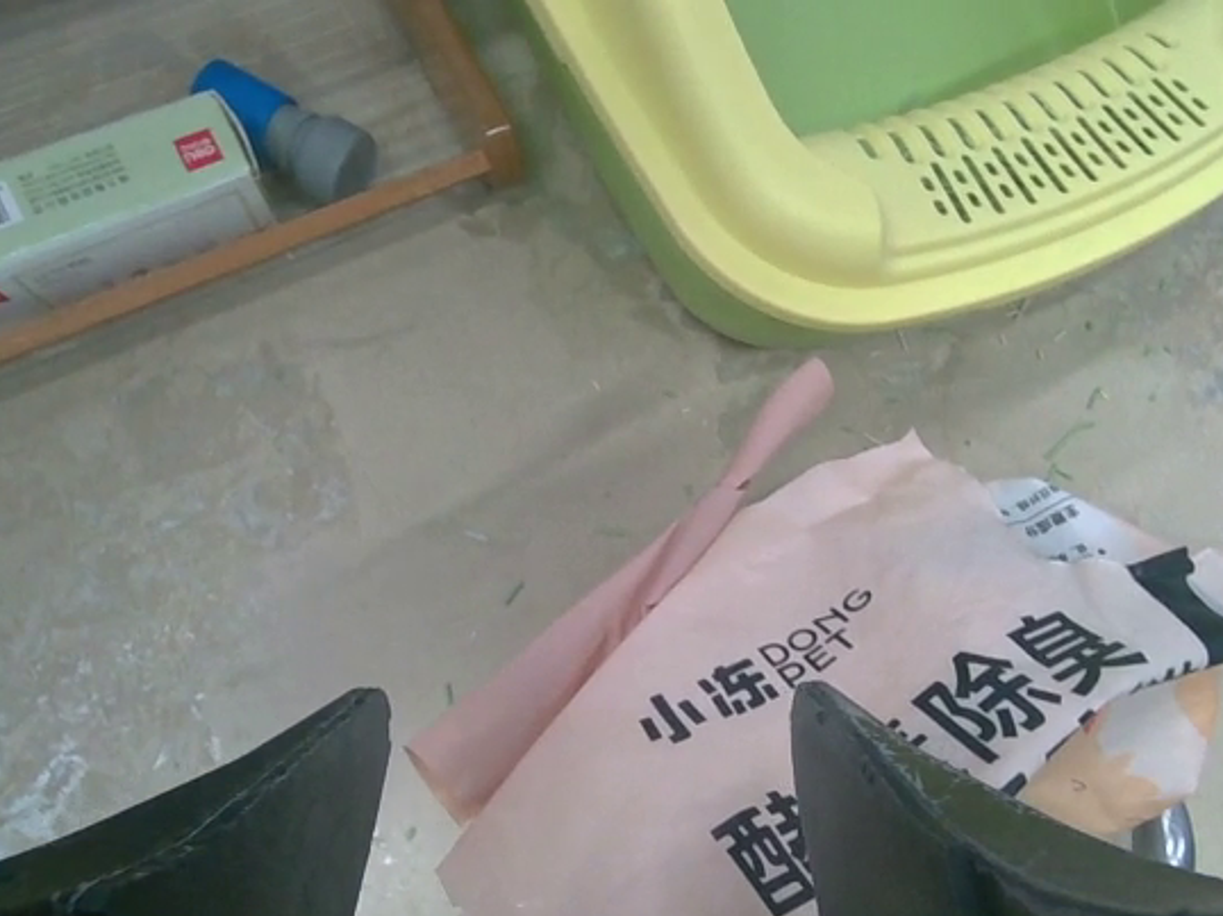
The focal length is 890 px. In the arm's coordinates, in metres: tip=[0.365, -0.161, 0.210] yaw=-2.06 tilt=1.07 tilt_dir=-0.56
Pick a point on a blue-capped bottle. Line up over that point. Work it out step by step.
Blue-capped bottle: at (285, 137)
Going straight down, the gripper lands at: (565, 717)
Error right in the image: about -0.103 m
Error up in the image: about 0.217 m
Image right, in the arm's axes = (cos(yaw), sin(yaw)) = (cos(-2.06), sin(-2.06)) = (-0.470, -0.883)
Image up, in the arm's axes = (-sin(yaw), cos(yaw)) = (0.883, -0.470)
Move = error right * image right + error up * image up = -0.103 * (-0.470, -0.883) + 0.217 * (0.883, -0.470) = (0.240, -0.011) m
Goal = tip + move = (0.365, -0.161) + (0.240, -0.011) = (0.605, -0.172) m
Distance to move = sqrt(0.240^2 + (-0.011)^2) = 0.240 m
Lined up already (within 0.02 m)? 0.240 >= 0.02, so no
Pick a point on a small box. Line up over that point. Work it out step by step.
Small box: at (80, 205)
Going straight down, the gripper lands at: (565, 717)
Error right in the image: about -0.157 m
Error up in the image: about 0.167 m
Image right, in the arm's axes = (cos(yaw), sin(yaw)) = (cos(-2.06), sin(-2.06)) = (-0.470, -0.883)
Image up, in the arm's axes = (-sin(yaw), cos(yaw)) = (0.883, -0.470)
Move = error right * image right + error up * image up = -0.157 * (-0.470, -0.883) + 0.167 * (0.883, -0.470) = (0.221, 0.060) m
Goal = tip + move = (0.365, -0.161) + (0.221, 0.060) = (0.586, -0.101) m
Distance to move = sqrt(0.221^2 + 0.060^2) = 0.229 m
Lined up already (within 0.02 m)? 0.229 >= 0.02, so no
